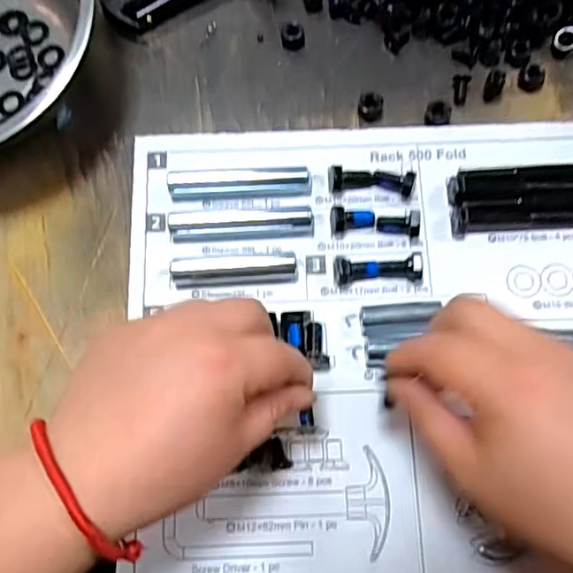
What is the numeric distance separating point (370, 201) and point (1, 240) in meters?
0.238

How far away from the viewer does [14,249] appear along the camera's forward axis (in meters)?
0.362

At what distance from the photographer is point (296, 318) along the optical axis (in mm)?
327

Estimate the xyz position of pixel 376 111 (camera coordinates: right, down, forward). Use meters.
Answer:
(0.060, -0.116, 0.378)

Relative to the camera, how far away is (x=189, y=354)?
0.230 m

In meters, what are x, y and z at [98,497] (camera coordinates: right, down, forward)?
(-0.070, 0.079, 0.211)

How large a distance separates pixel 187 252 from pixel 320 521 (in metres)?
0.176

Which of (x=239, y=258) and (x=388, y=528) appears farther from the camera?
(x=239, y=258)

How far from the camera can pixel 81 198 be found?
371mm

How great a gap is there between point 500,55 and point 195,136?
8.41 inches

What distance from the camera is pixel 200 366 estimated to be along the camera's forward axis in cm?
22.6

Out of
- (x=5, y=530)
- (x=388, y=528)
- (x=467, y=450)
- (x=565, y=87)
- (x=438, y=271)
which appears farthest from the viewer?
(x=565, y=87)

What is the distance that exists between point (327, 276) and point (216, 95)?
14.9 centimetres

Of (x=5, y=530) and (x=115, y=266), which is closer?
(x=5, y=530)

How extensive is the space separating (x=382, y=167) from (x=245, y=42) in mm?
134

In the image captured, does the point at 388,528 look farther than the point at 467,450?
Yes

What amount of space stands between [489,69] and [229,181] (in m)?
0.193

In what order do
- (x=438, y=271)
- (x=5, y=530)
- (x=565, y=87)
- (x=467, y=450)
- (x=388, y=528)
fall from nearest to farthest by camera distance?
(x=5, y=530)
(x=467, y=450)
(x=388, y=528)
(x=438, y=271)
(x=565, y=87)

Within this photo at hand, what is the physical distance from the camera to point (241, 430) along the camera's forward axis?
0.803 feet

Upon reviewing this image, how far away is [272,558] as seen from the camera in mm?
309

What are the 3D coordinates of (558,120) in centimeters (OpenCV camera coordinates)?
(18.0, -11.0, 37.6)

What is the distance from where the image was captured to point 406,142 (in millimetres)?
373

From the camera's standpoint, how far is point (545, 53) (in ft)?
1.278
